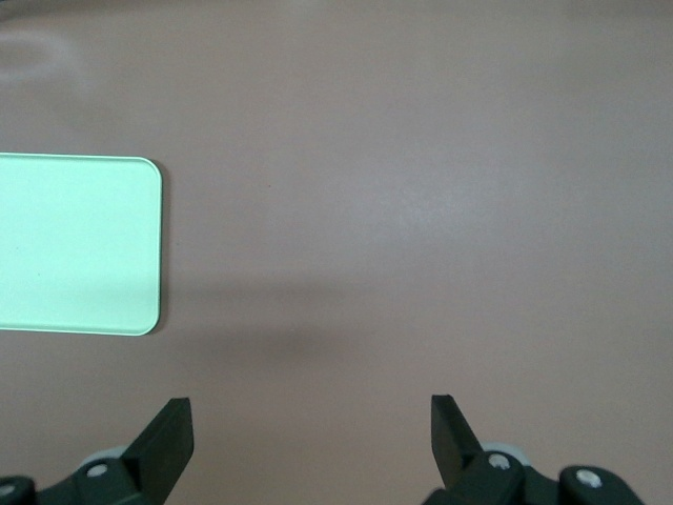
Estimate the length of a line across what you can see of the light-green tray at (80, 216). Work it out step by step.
Real size ≈ 26.6 cm
Edge pixels: (78, 332), (81, 156)
Apparent size = sqrt((81 - 78)^2 + (332 - 156)^2) = 176 px
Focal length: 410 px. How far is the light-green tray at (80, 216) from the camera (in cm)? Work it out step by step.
Distance = focal length * real size / apparent size = 410 * 26.6 / 176 = 62.0 cm
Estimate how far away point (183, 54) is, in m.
0.60
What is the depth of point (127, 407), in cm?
62.1
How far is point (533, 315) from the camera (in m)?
0.59
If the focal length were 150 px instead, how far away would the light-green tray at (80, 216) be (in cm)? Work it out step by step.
Distance = focal length * real size / apparent size = 150 * 26.6 / 176 = 22.7 cm
